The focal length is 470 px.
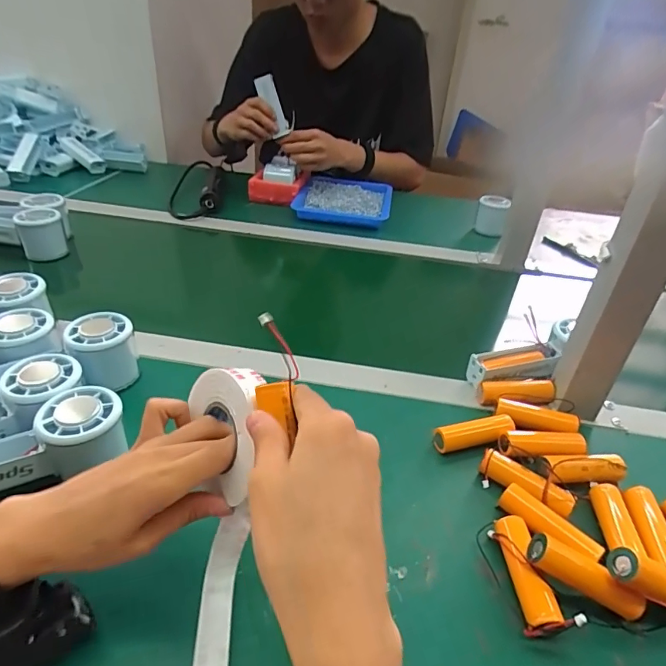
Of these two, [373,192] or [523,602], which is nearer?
[523,602]

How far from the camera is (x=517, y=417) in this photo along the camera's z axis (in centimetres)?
42.7

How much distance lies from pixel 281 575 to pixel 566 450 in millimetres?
316

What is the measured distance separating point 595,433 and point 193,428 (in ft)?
1.215

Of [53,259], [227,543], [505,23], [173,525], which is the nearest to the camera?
[173,525]

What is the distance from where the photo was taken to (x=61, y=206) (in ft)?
2.284

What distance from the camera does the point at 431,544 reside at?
33.7cm

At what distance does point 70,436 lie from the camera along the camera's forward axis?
32.6 centimetres

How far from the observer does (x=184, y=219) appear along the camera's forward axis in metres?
0.787

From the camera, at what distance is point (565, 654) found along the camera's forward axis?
0.283 metres

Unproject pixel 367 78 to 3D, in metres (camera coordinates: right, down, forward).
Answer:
(0.075, -0.544, 0.997)

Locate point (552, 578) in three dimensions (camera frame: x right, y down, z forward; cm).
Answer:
(14.2, 15.9, 30.2)

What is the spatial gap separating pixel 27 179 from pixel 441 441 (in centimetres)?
93.0

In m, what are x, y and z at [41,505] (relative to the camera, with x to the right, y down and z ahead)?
(-0.161, 0.095, 0.258)

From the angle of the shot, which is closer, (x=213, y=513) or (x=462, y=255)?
(x=213, y=513)

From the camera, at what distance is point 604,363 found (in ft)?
1.338

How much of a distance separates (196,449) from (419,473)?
197mm

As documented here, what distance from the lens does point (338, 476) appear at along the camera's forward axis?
0.188 meters

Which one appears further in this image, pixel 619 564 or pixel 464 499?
pixel 464 499

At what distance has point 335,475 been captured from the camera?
0.616 feet

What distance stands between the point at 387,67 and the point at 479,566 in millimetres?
939

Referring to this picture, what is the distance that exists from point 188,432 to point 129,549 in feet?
0.222

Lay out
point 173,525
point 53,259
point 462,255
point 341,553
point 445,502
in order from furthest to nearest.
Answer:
1. point 462,255
2. point 53,259
3. point 445,502
4. point 173,525
5. point 341,553
